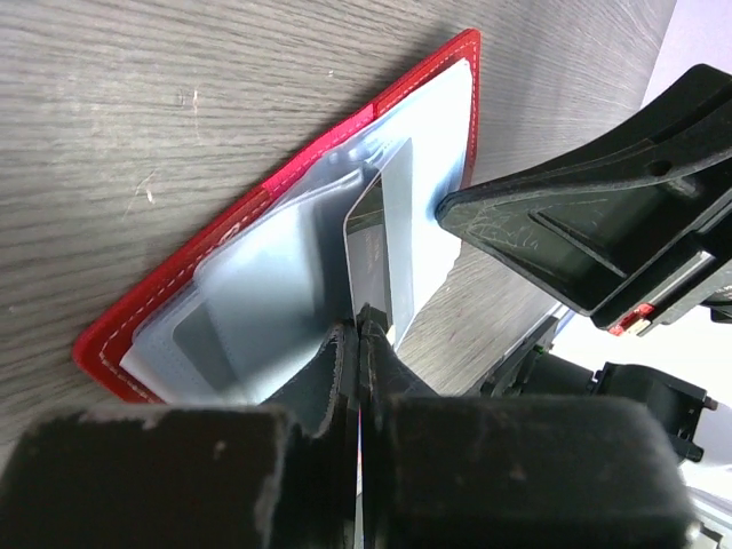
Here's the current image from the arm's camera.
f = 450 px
Q1. What's the range from the camera to the greyish credit card @ (372,246)?
(1) 90.6 centimeters (2) 49.5 centimeters (3) 14.8 centimeters (4) 27.0 centimeters
A1. 3

Q2. What's the range from the camera to the spot at (539,350)?
(1) 22.2 centimeters (2) 44.9 centimeters
A2. 2

Q3. What's the range from the camera to the spot at (58,458)?
(1) 6.1 centimeters (2) 3.1 centimeters
A3. 2

Q4. What's the range from the camera to the spot at (515,109)?
(1) 14.0 centimeters (2) 23.7 centimeters
A4. 2

Q5. What's the range from the camera to the spot at (366,237)?
(1) 4.2 centimeters (2) 7.7 centimeters (3) 2.2 centimeters (4) 14.3 centimeters
A5. 4

Q6. What's the range from the camera to the spot at (440,209)?
(1) 78.3 centimeters (2) 37.9 centimeters (3) 18.3 centimeters
A6. 3

Q7. what is distance of the spot at (438,333) to the camera
(1) 40.0 centimeters (2) 25.6 centimeters
A7. 2

